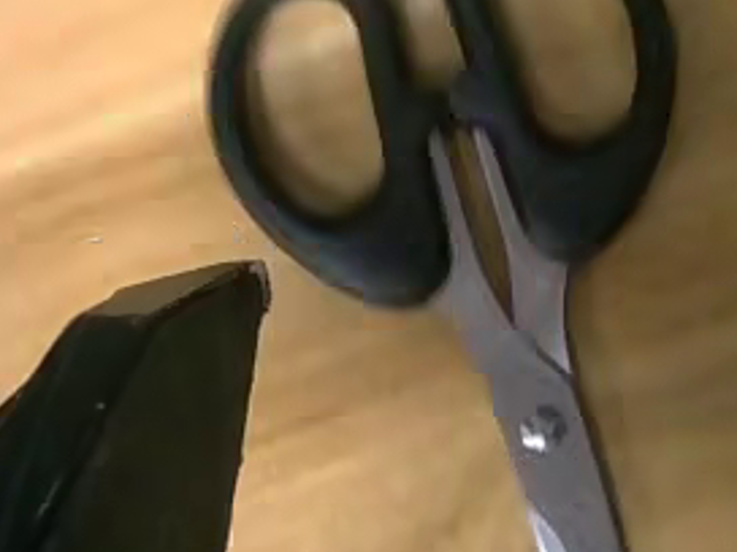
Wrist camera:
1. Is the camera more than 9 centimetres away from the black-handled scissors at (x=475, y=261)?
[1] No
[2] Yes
2
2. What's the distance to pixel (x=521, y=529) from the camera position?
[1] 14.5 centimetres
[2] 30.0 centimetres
1
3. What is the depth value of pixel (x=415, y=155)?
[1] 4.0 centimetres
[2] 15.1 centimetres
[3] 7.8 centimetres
2
